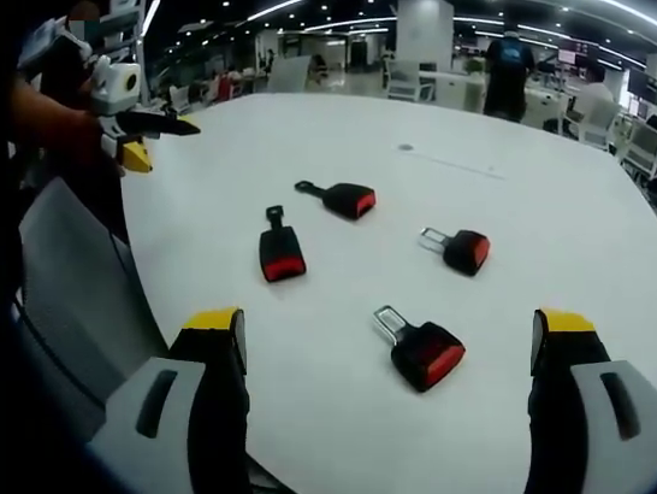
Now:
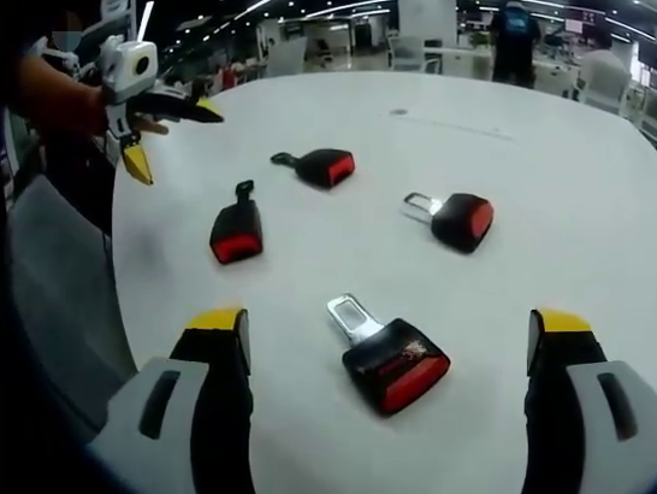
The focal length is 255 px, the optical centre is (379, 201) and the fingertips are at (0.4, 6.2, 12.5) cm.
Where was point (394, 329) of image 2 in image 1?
[425, 330]
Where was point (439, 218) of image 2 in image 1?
[450, 249]
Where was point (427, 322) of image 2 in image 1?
[448, 324]
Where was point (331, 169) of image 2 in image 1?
[358, 203]
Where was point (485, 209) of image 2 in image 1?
[484, 243]
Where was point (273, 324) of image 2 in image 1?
[326, 331]
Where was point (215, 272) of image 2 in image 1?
[265, 289]
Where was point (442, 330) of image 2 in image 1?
[458, 331]
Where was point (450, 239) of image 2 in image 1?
[457, 265]
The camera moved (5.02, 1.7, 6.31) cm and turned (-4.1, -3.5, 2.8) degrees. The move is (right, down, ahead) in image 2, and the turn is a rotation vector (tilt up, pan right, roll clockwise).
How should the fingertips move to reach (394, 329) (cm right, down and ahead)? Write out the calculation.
Same point in image 1: (425, 330)
Lens distortion: too large to triangulate
Estimated depth ≈ 13.8 cm
Right of the camera ≈ 0.8 cm
Down from the camera ≈ 7.6 cm
Offset = (right, down, depth) - fingertips = (0.8, 7.6, 13.8) - (0.4, 6.2, 12.5) = (0.4, 1.4, 1.3) cm
Would the fingertips close on that exact spot? maybe
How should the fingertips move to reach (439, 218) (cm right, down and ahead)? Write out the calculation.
Same point in image 1: (450, 249)
Lens distortion: too large to triangulate
Estimated depth ≈ 22.3 cm
Right of the camera = (x - centre x) * depth / focal length = (439 - 379) * 22.3 / 255 = 5.2 cm
Down from the camera = (y - centre y) * depth / focal length = (218 - 201) * 22.3 / 255 = 1.5 cm
Offset = (right, down, depth) - fingertips = (5.2, 1.5, 22.3) - (0.4, 6.2, 12.5) = (4.8, -4.7, 9.8) cm
Would the fingertips close on that exact spot? no
